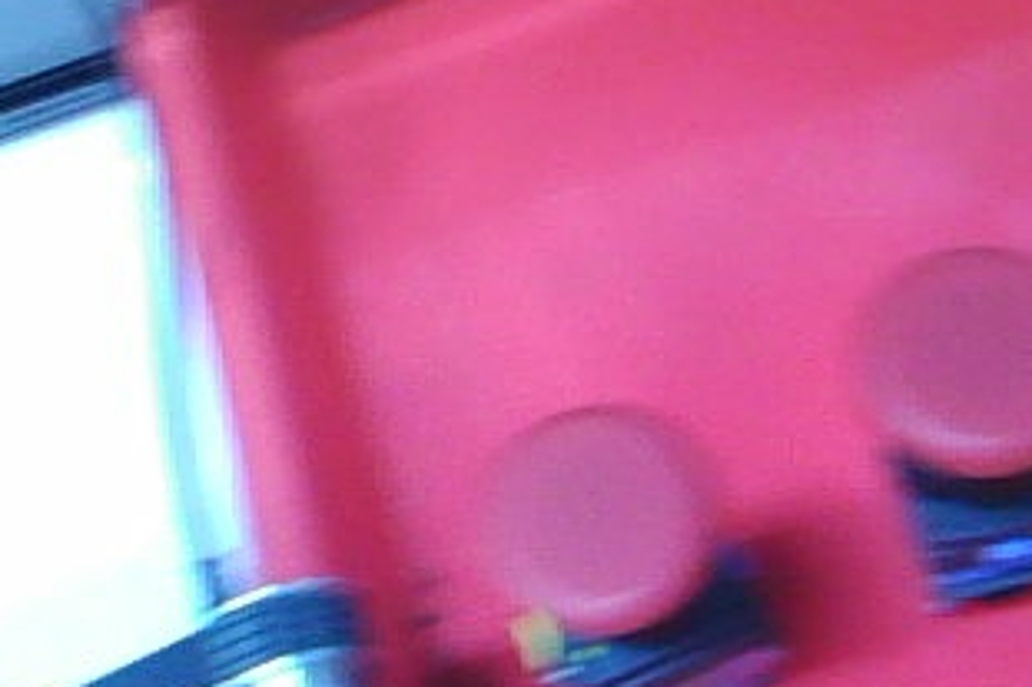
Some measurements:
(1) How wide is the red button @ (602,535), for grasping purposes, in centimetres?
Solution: 3.5 cm
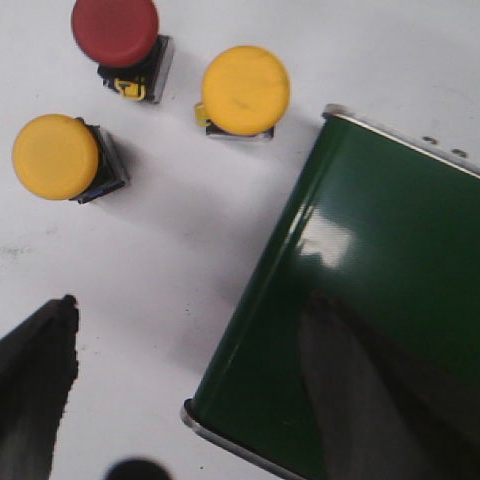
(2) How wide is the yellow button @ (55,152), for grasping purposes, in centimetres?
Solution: 3.7 cm
